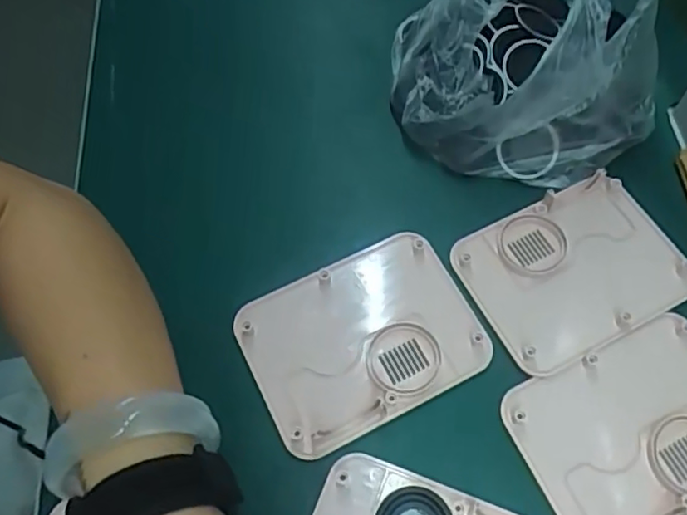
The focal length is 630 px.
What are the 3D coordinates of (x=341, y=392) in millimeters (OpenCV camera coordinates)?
(-1, 73, 344)

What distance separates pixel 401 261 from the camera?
379 millimetres

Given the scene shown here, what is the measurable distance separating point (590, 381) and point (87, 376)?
253 mm

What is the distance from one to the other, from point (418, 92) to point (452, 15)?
0.06 m

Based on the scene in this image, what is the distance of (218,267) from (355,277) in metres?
0.41

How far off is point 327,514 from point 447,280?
14.4 centimetres

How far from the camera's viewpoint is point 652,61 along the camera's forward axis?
38.5 cm

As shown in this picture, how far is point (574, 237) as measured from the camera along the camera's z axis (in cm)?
38.2

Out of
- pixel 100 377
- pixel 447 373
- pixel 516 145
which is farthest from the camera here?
pixel 516 145

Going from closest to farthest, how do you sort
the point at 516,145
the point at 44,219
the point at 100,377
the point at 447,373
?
the point at 100,377
the point at 44,219
the point at 447,373
the point at 516,145

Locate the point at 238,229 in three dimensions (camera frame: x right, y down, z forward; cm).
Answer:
(-12.0, -3.2, 73.9)

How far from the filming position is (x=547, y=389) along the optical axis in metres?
0.34

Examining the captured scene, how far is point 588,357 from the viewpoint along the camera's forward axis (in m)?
0.34

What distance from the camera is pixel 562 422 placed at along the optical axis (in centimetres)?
33.1

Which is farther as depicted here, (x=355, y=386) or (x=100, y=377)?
(x=355, y=386)

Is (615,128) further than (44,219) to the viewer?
Yes

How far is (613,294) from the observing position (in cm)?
36.0

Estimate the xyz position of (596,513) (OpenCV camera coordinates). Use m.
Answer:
(0.127, 0.129, 0.309)

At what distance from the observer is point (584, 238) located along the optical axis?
38.2 centimetres

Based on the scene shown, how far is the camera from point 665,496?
311mm

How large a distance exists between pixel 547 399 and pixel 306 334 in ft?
0.46

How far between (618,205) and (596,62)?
0.10 m

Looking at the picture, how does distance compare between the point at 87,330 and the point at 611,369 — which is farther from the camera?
the point at 611,369
